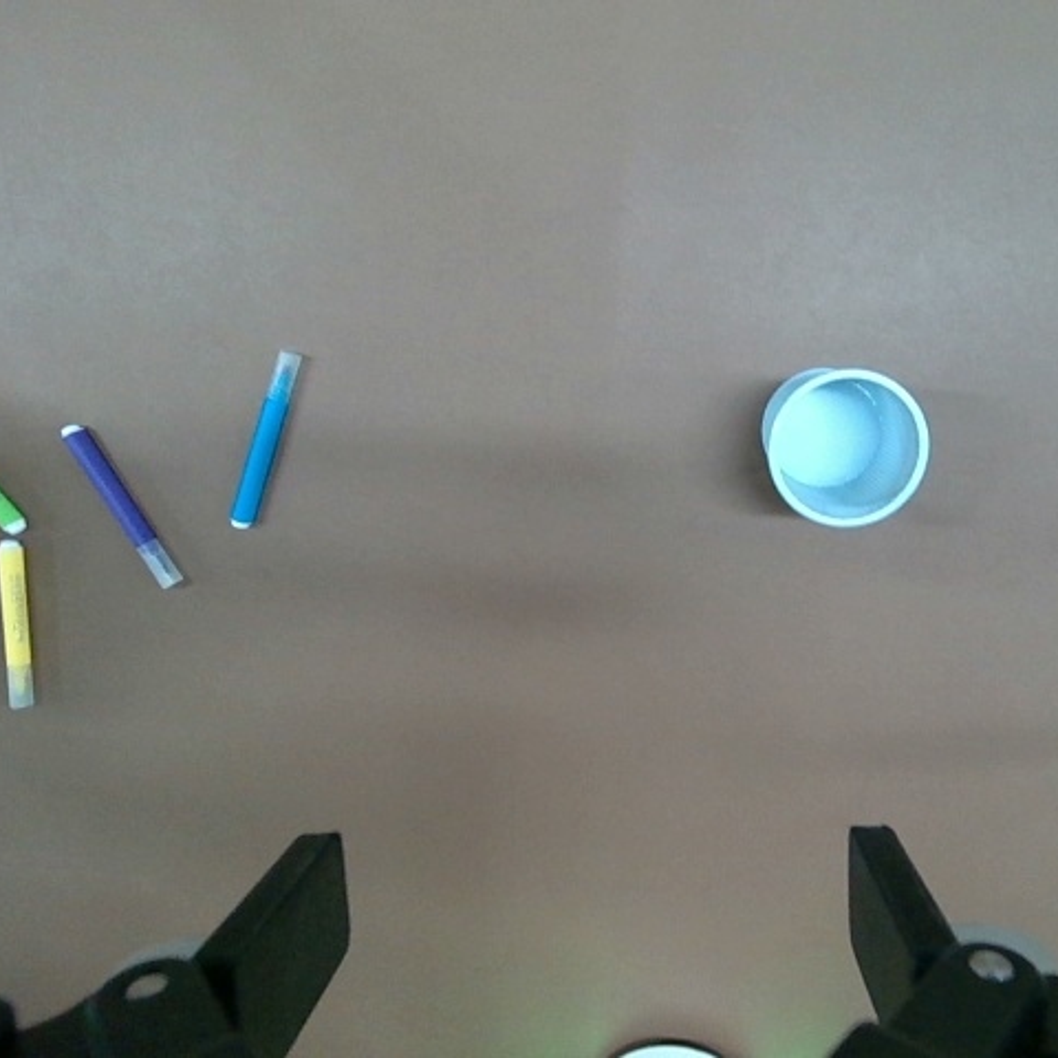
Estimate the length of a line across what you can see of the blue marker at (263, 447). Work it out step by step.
Real span ≈ 13.1 cm
Opposite edges: (240, 528), (291, 353)
Span in the image = √((291 − 240)² + (528 − 353)²) = 182 px
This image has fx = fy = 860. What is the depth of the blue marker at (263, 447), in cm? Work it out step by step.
Distance from the camera = focal length × real span ÷ span in the image = 860 × 13.1 ÷ 182 = 61.9 cm
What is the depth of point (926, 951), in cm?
11.3
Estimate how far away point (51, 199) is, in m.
0.576
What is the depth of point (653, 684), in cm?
62.3
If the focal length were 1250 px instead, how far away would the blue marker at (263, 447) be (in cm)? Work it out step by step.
Distance from the camera = focal length × real span ÷ span in the image = 1250 × 13.1 ÷ 182 = 90.0 cm
